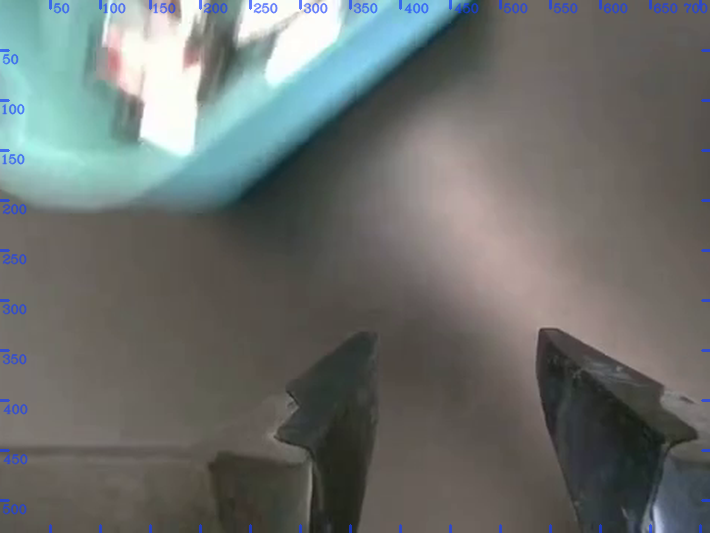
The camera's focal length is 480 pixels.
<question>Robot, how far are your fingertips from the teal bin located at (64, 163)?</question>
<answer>13.8 cm, roughly.</answer>
